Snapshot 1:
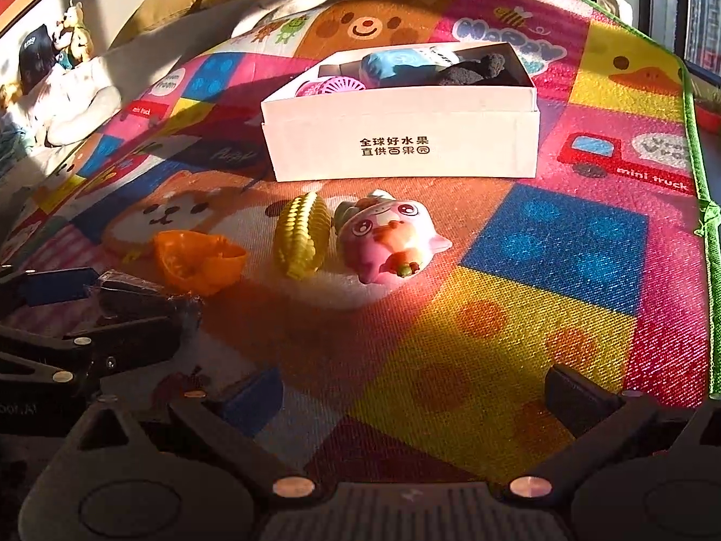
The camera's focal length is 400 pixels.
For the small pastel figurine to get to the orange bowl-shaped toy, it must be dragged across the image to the left.
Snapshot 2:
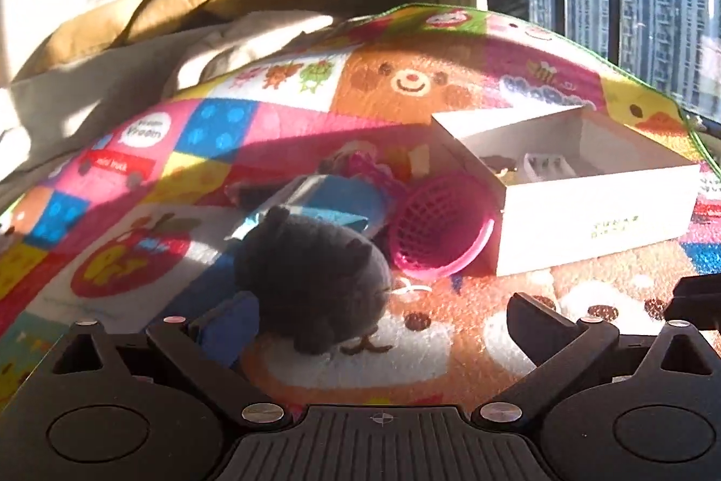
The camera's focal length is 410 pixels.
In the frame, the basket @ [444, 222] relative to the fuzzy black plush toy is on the right.
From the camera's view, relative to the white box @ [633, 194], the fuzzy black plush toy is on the left.
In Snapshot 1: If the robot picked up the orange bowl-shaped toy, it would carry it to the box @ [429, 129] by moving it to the right in the frame.
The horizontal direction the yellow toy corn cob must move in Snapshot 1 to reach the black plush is right.
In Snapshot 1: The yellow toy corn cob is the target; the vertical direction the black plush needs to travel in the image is down.
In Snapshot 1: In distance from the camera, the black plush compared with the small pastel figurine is farther.
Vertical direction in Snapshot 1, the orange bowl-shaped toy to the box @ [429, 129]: up.
